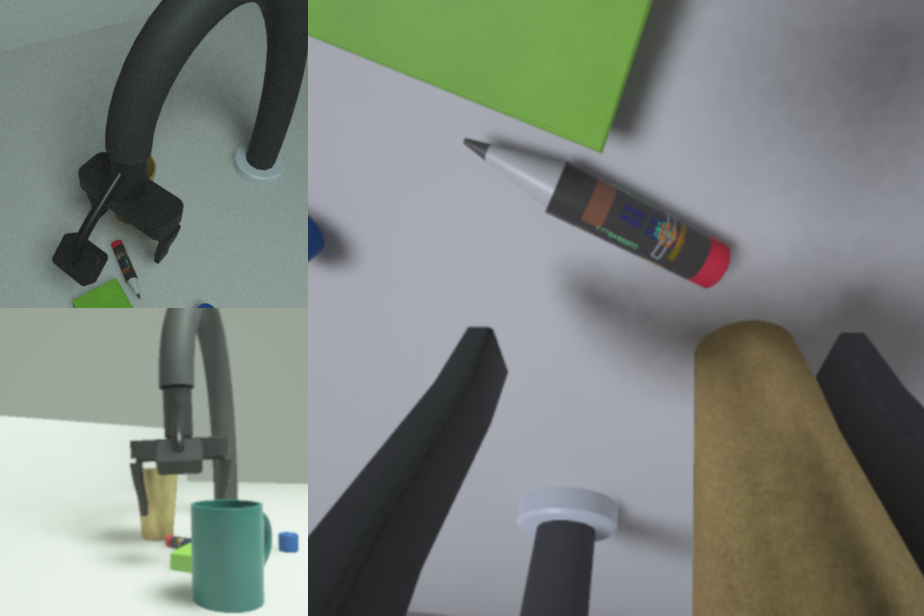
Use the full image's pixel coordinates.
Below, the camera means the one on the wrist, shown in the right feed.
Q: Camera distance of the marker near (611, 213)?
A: Looking through the camera, the marker near (611, 213) is about 11.7 centimeters away.
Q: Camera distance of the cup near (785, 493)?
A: Looking through the camera, the cup near (785, 493) is about 10.7 centimeters away.
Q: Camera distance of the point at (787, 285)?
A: Looking through the camera, the point at (787, 285) is about 15.3 centimeters away.
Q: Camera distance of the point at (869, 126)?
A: Looking through the camera, the point at (869, 126) is about 10.9 centimeters away.
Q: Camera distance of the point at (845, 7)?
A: Looking through the camera, the point at (845, 7) is about 9.1 centimeters away.
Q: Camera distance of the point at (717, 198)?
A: Looking through the camera, the point at (717, 198) is about 12.9 centimeters away.
